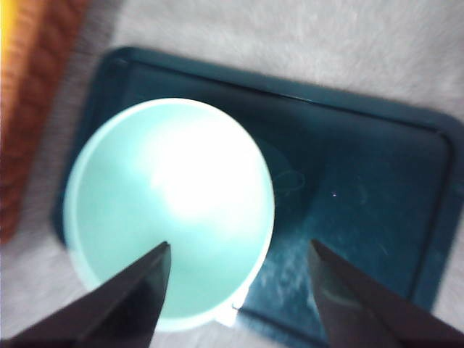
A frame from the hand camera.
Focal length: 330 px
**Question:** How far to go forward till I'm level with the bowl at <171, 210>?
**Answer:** The bowl at <171, 210> is 0.103 m ahead.

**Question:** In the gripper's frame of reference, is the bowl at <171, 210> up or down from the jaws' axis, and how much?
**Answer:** The gripper should go 0.037 m down.

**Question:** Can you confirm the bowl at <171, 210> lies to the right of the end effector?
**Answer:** no

